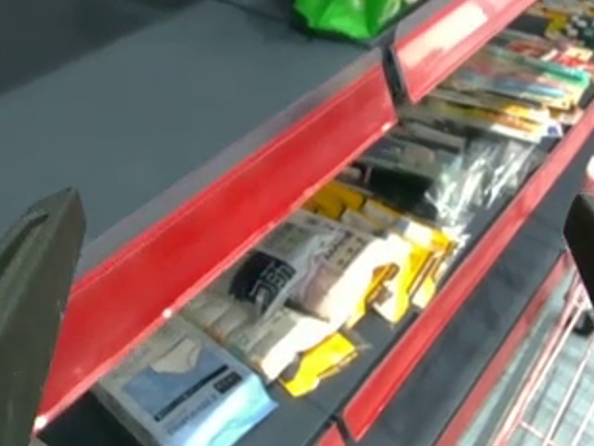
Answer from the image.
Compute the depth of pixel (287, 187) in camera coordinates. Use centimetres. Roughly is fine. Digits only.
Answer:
34
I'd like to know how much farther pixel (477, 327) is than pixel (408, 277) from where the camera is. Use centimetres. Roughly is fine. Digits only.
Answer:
48
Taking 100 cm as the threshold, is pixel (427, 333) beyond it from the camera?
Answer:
No.
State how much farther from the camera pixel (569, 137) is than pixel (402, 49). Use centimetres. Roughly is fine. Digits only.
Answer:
66
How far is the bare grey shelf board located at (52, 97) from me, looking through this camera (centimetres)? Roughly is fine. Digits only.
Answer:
36
